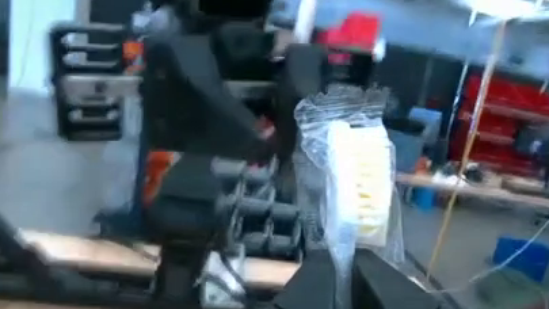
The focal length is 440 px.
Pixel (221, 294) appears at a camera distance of 0.5 meters.
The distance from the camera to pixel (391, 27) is 4.8 meters.
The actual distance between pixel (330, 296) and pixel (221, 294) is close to 0.5 meters.
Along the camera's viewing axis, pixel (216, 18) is 0.3 meters out.
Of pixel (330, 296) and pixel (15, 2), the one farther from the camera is pixel (15, 2).
